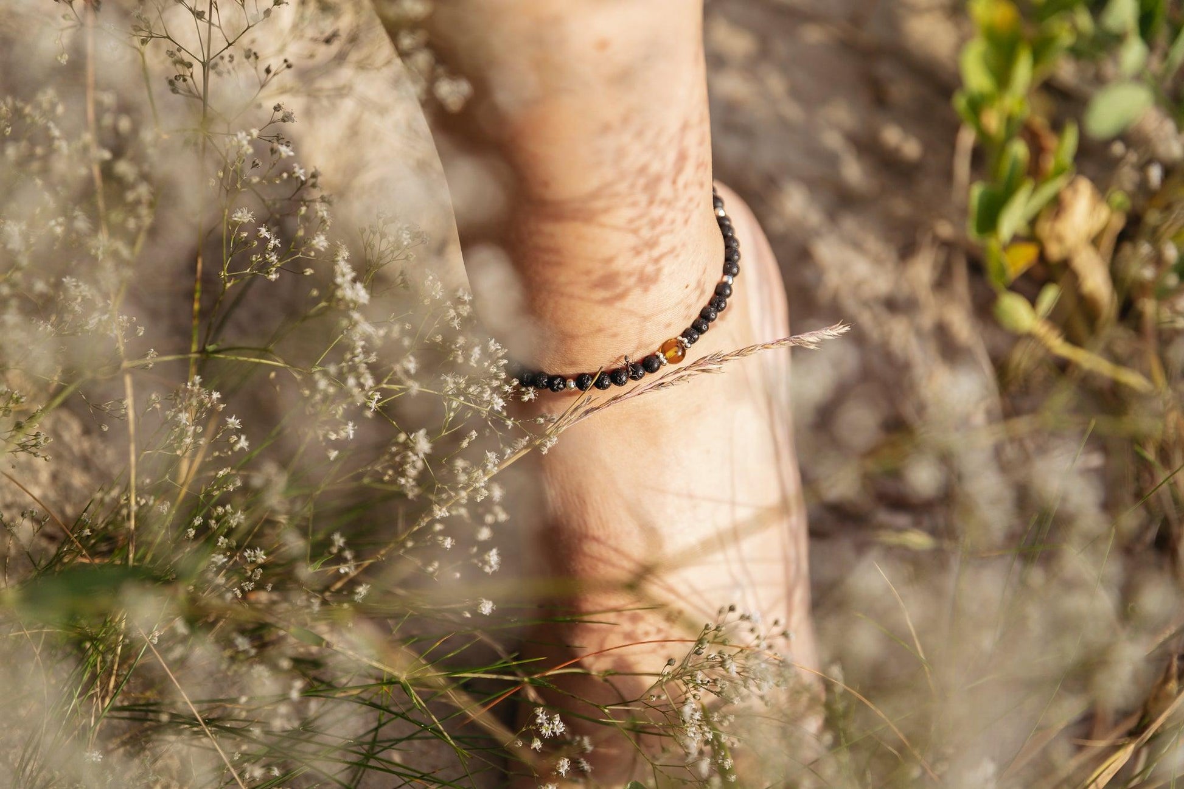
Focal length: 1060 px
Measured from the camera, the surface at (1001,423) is 46.9 centimetres away.
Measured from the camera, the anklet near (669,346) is 32.9 centimetres away.
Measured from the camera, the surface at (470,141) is 28.7 centimetres away.
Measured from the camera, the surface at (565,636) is 35.1 centimetres away.
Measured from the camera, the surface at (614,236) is 30.3 centimetres away.
